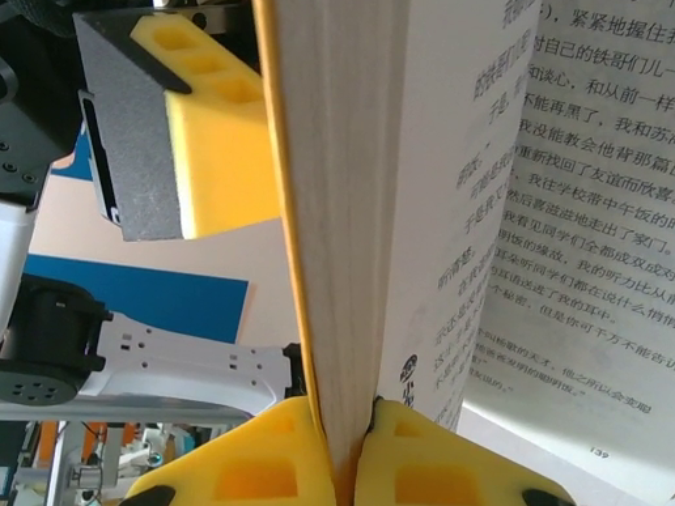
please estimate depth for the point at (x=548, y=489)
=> Approx. 63 millimeters
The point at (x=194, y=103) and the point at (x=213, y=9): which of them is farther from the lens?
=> The point at (x=213, y=9)
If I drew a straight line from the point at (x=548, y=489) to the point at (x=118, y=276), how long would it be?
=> Approx. 804 millimeters
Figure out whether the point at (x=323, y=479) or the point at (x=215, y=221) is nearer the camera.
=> The point at (x=323, y=479)
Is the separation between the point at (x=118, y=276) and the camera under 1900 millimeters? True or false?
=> True
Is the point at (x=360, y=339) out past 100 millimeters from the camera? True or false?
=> False
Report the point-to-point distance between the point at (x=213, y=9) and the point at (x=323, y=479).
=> Approx. 158 millimeters
